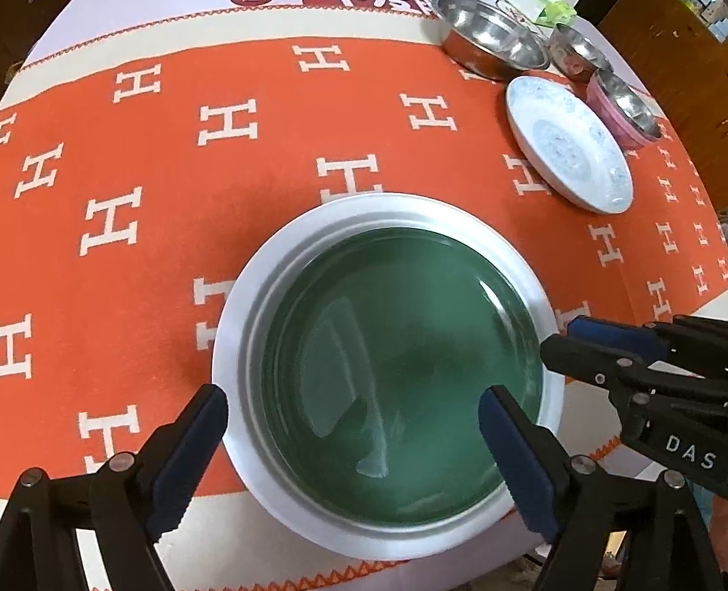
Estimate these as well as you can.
Is the surface at (137, 374) at less than 10 centimetres from the camera? Write 1 for yes and 0 for no. Answer: 0
Depth reading at the surface at (444, 427)? A rough figure will do. Write numbers in words. Answer: twenty centimetres
Ranking the surface at (295, 148) and the surface at (219, 291) by distance from the camera, which comes out farther? Answer: the surface at (295, 148)
Of the two, the surface at (390, 440) and the surface at (180, 132), which is closest to the camera? Answer: the surface at (390, 440)
The surface at (70, 110) is how far from the camera? A rough figure will do. Write numbers in words. Answer: twenty-one centimetres
